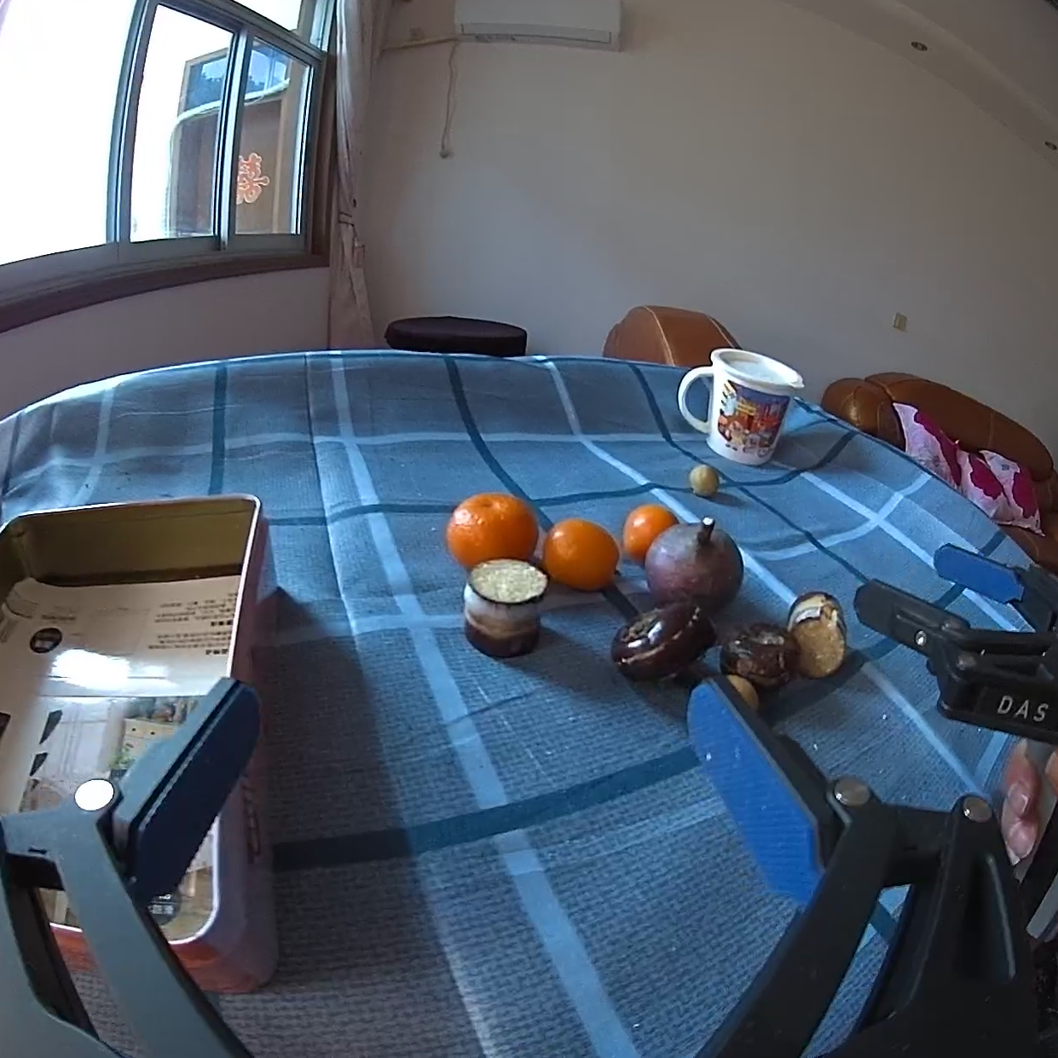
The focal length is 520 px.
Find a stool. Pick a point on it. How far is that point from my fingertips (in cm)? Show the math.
Where the fingertips would meet: pixel (470, 669), depth ≈ 13.1 cm
Stool: pixel (427, 332), depth ≈ 202.4 cm
Ahead = object depth − fingertip depth = 202.4 − 13.1 = 189.3 cm
Right of the fingertips ≈ -17.9 cm
Down from the fingertips ≈ -85.6 cm
Total distance = √(ahead² + right² + down²) = √(189.3² + (-17.9)² + (-85.6)²) = 208.5 cm
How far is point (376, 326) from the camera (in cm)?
250.9
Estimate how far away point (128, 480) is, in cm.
32.1
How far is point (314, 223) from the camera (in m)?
1.97
